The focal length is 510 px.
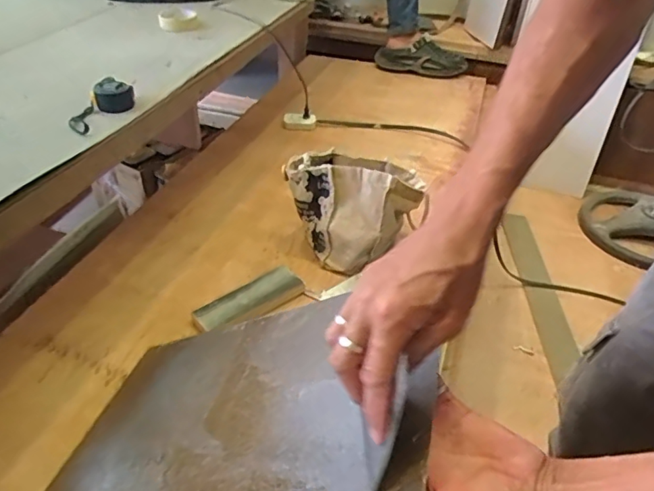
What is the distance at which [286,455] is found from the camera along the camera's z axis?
1.335ft

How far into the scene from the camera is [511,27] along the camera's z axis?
5.645ft

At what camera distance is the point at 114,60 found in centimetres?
101.2

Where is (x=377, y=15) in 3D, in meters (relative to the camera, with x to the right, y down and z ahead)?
(0.204, -0.935, 2.067)

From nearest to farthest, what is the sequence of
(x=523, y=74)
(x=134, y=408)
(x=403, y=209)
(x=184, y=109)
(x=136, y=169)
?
(x=523, y=74) < (x=134, y=408) < (x=403, y=209) < (x=184, y=109) < (x=136, y=169)

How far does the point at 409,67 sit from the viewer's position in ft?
5.48

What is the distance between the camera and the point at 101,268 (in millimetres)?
836

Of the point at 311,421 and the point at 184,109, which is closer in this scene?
the point at 311,421

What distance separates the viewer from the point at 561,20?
36.3 centimetres

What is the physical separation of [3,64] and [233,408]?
2.397 ft

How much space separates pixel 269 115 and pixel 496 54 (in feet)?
3.03

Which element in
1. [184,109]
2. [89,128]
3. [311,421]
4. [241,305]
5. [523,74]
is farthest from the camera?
[184,109]

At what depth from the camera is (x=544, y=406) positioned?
3.805ft

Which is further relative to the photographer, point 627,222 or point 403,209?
point 627,222

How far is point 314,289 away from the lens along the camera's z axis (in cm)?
86.2

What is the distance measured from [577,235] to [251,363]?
139.1 cm

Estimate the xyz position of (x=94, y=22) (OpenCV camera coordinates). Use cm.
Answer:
(-49.1, -46.9, 106.2)

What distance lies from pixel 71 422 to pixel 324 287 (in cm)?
42.0

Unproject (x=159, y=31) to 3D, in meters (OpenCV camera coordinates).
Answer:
(-0.375, -0.480, 1.133)

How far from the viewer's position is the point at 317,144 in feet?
4.37

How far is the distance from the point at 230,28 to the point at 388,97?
669mm

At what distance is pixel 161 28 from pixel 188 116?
0.656ft
